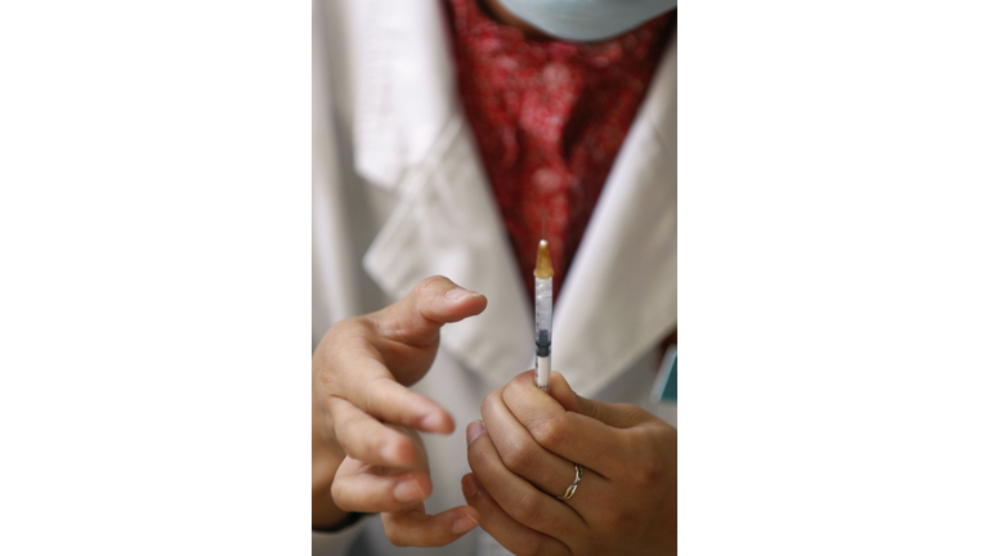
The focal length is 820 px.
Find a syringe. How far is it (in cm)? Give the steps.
Location: (544, 314)
Edges: (542, 389), (544, 240)
Apparent size = √((544 - 542)² + (389 - 240)²) = 149 px
Physical size ≈ 6.8 cm
Distance = focal length × physical size / apparent size = 820 × 6.8 / 149 = 37.4 cm
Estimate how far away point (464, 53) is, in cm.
39.9
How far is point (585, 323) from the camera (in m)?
0.393
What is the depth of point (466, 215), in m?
0.397
